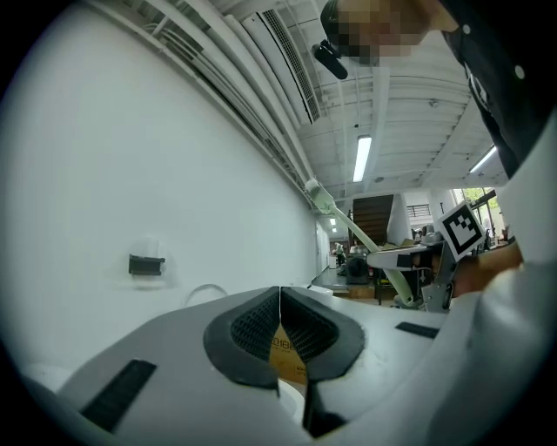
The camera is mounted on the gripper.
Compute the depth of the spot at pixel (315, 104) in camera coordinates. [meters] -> I'd estimate 1.23 metres.
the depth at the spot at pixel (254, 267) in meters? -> Depth: 1.41 metres.
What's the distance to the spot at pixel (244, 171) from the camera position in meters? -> 1.41 metres or so.
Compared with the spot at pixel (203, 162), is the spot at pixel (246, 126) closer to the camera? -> Nope.
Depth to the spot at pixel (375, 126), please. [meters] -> 1.42 metres from the camera.
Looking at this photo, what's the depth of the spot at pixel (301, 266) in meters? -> The camera is 2.72 metres from the spot at pixel (301, 266).
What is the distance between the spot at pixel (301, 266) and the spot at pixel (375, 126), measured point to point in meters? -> roughly 2.89 metres
